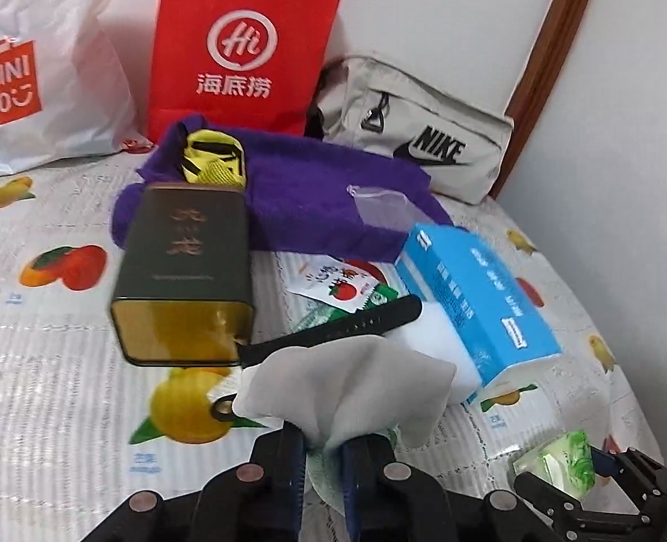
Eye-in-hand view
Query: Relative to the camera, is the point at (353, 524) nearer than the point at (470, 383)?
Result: Yes.
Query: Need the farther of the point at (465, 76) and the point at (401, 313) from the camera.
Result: The point at (465, 76).
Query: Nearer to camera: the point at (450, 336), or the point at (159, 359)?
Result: The point at (159, 359).
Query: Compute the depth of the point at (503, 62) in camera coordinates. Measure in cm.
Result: 59.6cm.
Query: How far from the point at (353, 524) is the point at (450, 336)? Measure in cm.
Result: 19.4cm.
